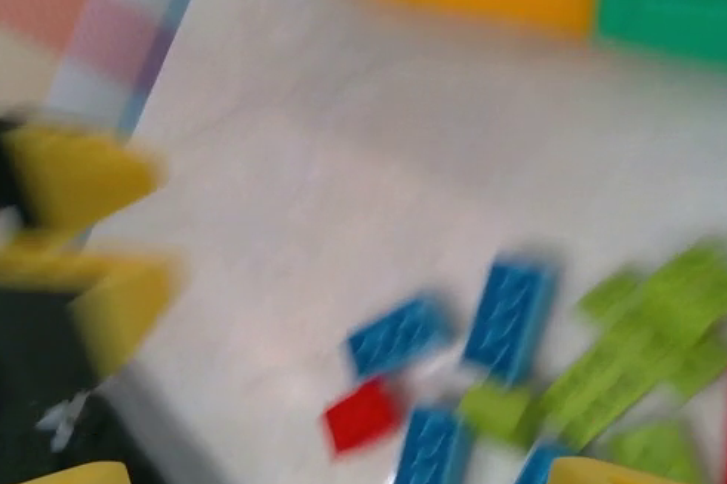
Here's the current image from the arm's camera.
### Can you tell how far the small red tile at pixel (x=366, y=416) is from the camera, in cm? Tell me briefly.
35.1 cm, roughly.

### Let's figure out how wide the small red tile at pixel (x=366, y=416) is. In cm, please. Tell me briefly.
Looks like 3.2 cm.

